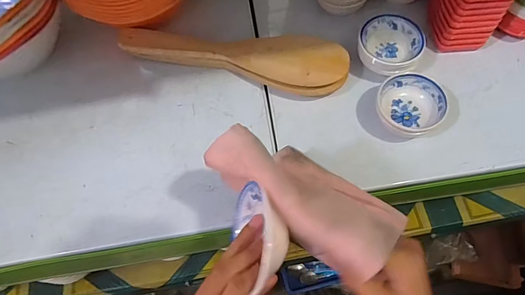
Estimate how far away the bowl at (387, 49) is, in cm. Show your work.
Opposite edges: (357, 44), (426, 44)
Physical size ≈ 9.6 cm
Apparent size = 426 - 357 = 69 px
Focal length ≈ 350 px
Distance = focal length × physical size / apparent size = 350 × 9.6 / 69 = 48.7 cm
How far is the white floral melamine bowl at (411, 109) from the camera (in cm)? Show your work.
Opposite edges: (376, 105), (447, 105)
Physical size ≈ 9.5 cm
Apparent size = 447 - 376 = 71 px
Distance = focal length × physical size / apparent size = 350 × 9.5 / 71 = 46.8 cm
